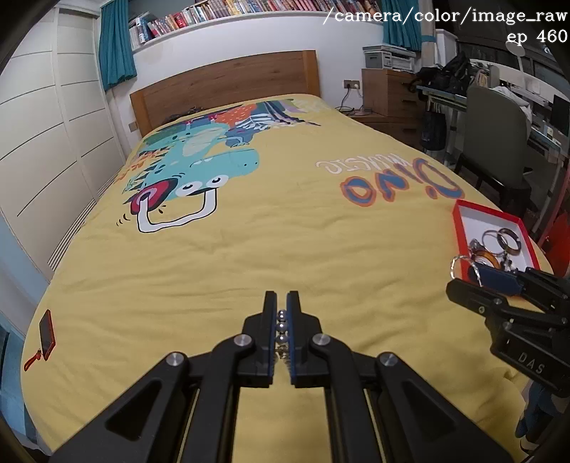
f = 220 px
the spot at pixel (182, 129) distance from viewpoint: 118.4 cm
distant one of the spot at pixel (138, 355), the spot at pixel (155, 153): the spot at pixel (155, 153)
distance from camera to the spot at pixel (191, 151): 88.9 cm
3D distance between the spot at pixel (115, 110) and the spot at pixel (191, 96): 74.0 cm
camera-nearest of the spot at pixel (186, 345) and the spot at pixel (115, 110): the spot at pixel (186, 345)
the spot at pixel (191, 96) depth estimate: 134.0 cm
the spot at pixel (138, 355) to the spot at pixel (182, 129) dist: 136.2 cm
